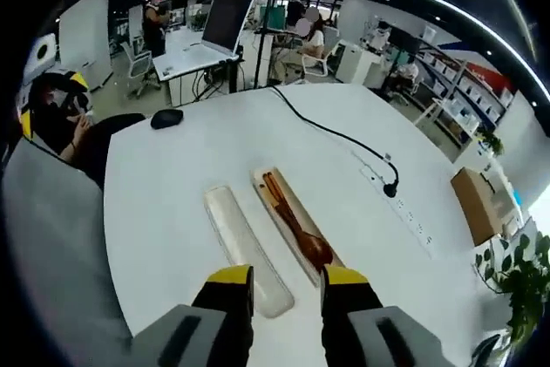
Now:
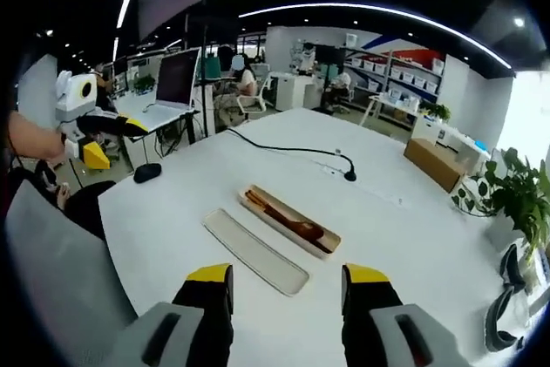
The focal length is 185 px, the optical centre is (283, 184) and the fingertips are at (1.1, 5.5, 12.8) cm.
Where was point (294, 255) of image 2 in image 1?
[287, 273]
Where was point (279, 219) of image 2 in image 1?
[289, 223]
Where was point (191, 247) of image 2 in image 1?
[182, 224]
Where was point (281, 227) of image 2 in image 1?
[288, 234]
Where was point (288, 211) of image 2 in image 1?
[304, 216]
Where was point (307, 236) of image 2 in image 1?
[312, 258]
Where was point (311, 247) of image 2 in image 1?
[311, 270]
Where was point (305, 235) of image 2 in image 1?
[310, 256]
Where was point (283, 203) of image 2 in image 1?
[301, 204]
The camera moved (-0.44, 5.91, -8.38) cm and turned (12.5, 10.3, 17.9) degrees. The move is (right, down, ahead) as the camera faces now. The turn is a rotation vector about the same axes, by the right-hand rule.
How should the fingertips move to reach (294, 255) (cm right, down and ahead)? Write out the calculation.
In image 1: (287, 273)
Lens distortion: small
Without the rotation = (287, 273) rotated by (-12.5, -10.3, -17.9) degrees = (290, 328)
Parallax in y = 328 - 255 = 73 px
Pixels from centre = 328 - 184 = 144 px
Depth = (focal length * move down - pixels from centre * move ahead) / parallax = (185 * 5.91 - 144 * (-8.38)) / 73 = (1093.35 - (-1206.72)) / 73 = 2300.07 / 73 = 31.5 cm
Right of the camera: about 1.9 cm
Down from the camera: about 12.9 cm
From the fingertips = (right, down, depth) - fingertips = (1.9, 12.9, 31.5) - (1.1, 5.5, 12.8) = (0.8, 7.4, 18.7) cm
Between the fingers? no
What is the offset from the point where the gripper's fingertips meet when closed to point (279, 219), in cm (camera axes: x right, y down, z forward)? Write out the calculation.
In image 1: (289, 223)
Lens distortion: small
Without the rotation = (289, 223) rotated by (-12.5, -10.3, -17.9) degrees = (275, 269)
Parallax in y = 269 - 219 = 50 px
Pixels from centre = 269 - 184 = 85 px
Depth = (focal length * move down - pixels from centre * move ahead) / parallax = (185 * 5.91 - 85 * (-8.38)) / 50 = (1093.35 - (-712.3)) / 50 = 1805.65 / 50 = 36.1 cm
Right of the camera: about -0.9 cm
Down from the camera: about 6.9 cm
From the fingertips = (right, down, depth) - fingertips = (-0.9, 6.9, 36.1) - (1.1, 5.5, 12.8) = (-2.0, 1.4, 23.3) cm
Between the fingers? no
